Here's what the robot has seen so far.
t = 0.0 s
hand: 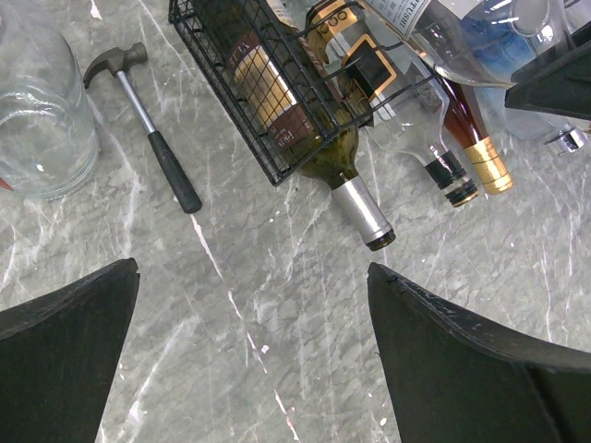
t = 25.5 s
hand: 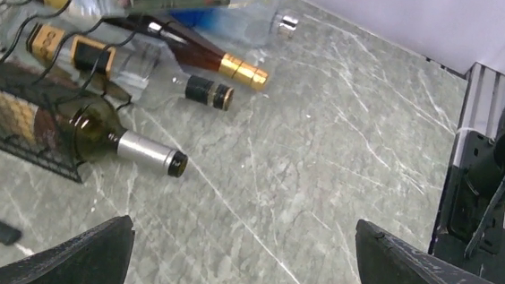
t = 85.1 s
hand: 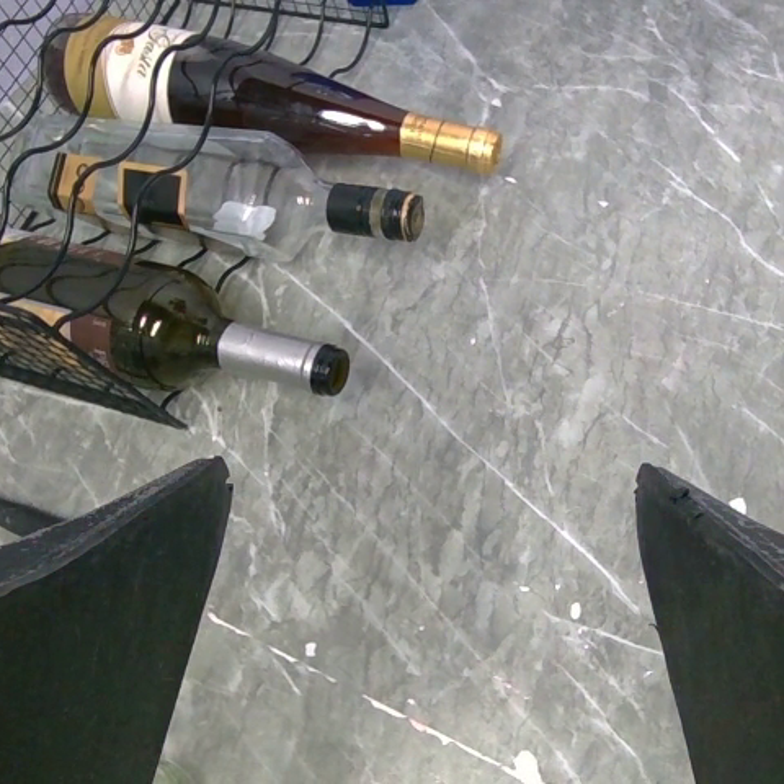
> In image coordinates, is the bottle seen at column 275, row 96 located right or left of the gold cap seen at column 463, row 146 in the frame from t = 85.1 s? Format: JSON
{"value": "left"}
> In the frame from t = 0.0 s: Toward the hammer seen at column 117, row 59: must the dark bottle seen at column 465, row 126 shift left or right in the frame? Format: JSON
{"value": "left"}
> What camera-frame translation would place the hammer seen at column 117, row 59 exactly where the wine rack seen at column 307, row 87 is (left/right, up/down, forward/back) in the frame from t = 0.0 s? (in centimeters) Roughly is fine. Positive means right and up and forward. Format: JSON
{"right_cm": 17, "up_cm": -3, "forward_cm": -2}
